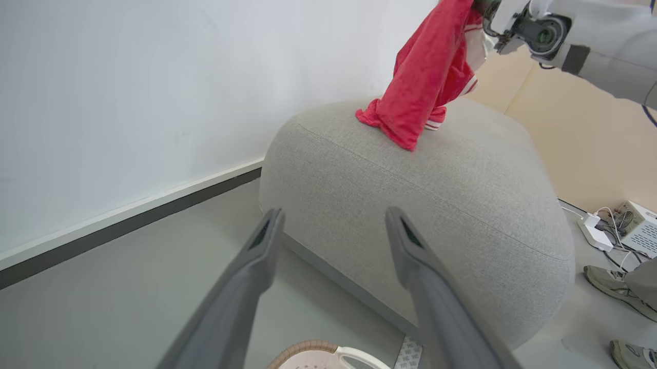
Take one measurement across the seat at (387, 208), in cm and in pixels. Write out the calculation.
True span ~ 55.1 cm
Opposite edges: (259, 190), (571, 236)
Span in the image = sqrt((571 - 259)**2 + (236 - 190)**2) = 315 px
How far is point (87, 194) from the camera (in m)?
0.439
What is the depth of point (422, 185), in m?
0.403
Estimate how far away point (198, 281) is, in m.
0.519
